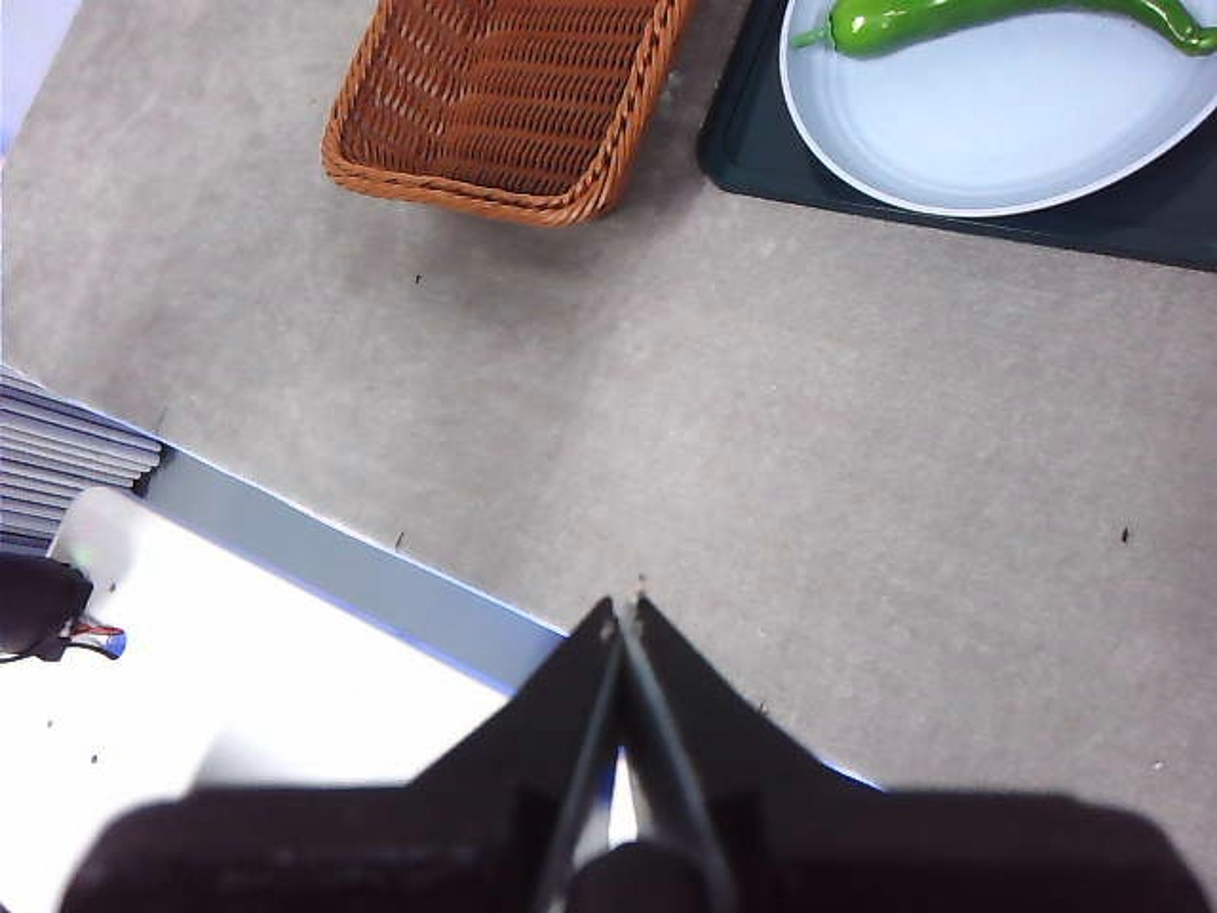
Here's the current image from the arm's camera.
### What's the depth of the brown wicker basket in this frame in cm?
I'd estimate 50.0 centimetres.

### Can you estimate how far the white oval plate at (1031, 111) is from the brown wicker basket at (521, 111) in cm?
About 27.1 centimetres.

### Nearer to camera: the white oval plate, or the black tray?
The white oval plate, I think.

